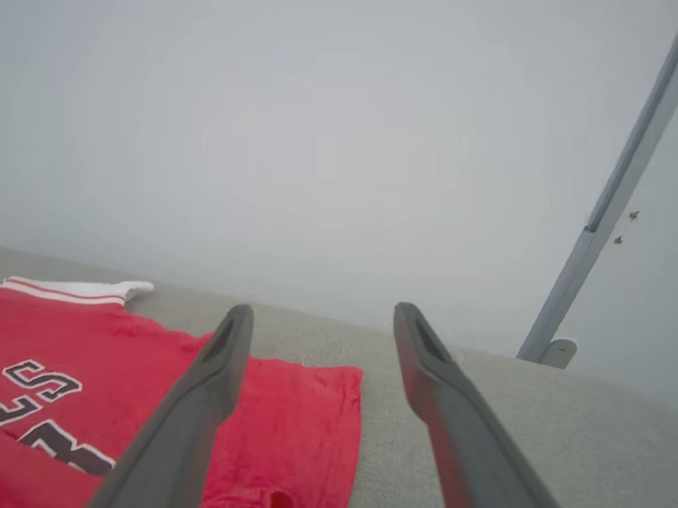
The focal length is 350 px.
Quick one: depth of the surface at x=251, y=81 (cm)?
It's 42.6 cm away.

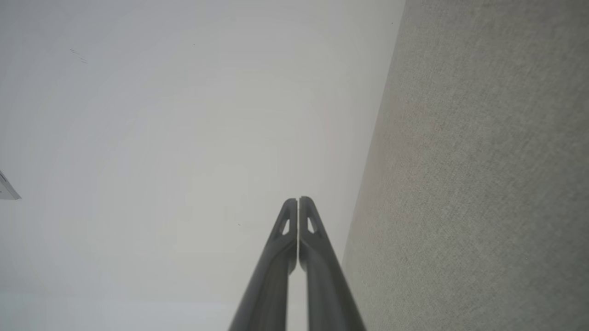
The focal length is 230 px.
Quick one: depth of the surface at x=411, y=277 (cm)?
It's 24.5 cm away.

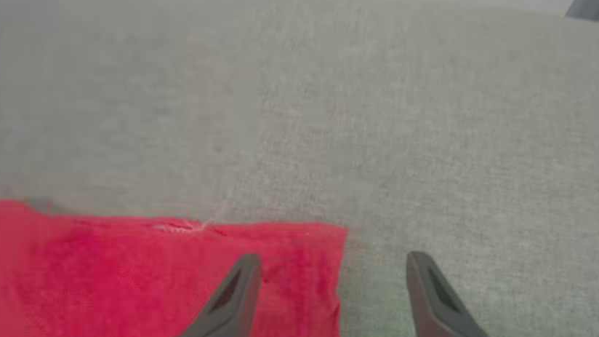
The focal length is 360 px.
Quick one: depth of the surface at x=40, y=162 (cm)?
It's 19.1 cm away.

